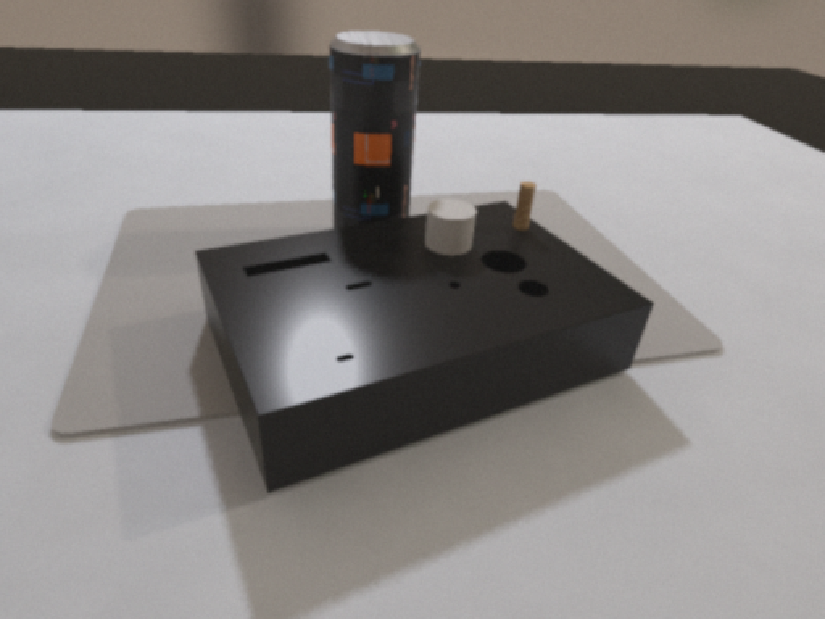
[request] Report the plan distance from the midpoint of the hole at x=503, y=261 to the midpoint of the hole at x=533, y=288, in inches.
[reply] 1 inch
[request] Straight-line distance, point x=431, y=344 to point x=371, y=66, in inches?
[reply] 7 inches
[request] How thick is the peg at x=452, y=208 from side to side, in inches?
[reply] 1 inch
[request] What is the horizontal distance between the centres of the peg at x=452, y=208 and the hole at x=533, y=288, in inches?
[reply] 2 inches
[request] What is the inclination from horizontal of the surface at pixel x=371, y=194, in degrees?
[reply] 90°
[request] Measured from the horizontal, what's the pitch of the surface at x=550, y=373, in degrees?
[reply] 90°
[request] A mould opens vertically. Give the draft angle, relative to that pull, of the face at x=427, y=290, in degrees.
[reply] 90°
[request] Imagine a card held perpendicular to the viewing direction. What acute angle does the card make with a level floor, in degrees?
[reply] 56°
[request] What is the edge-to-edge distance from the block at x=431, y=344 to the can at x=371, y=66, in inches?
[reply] 1 inch
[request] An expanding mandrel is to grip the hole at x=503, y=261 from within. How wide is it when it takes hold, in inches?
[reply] 1 inch
